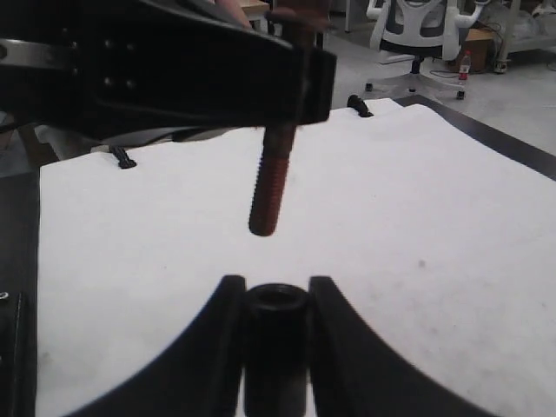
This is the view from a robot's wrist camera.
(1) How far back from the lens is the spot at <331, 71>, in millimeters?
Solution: 130 millimeters
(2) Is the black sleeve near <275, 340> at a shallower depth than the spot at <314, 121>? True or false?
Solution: true
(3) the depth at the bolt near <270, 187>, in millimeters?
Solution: 131 millimeters
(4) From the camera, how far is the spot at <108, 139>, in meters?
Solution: 0.146 meters
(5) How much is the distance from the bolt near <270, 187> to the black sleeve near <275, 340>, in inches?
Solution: 1.8 inches
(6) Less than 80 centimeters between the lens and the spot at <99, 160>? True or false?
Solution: true
